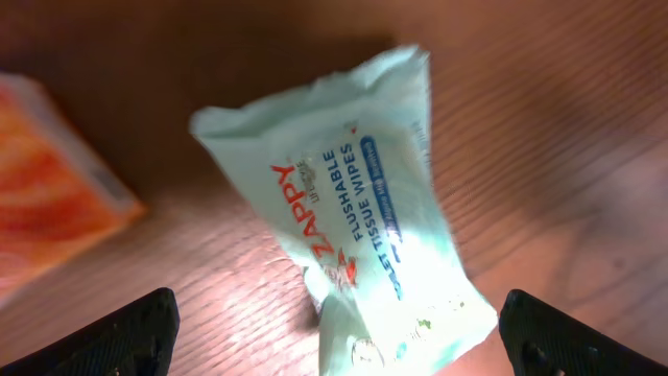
The forward distance from the fingertips along the gripper's pointing direction to the teal packet at (318,151) is 25 mm.
The forward distance from the fingertips along the gripper's pointing direction to the small orange packet at (68,205) is 13 mm.
Relative to where the gripper currently aims, the teal packet at (318,151) lies 4 mm left and 37 mm up.
To line the gripper up with the small orange packet at (68,205) in its own frame, it must move 25 mm up.
I need to move sideways to line up with the small orange packet at (68,205), and the move is 76 mm left.
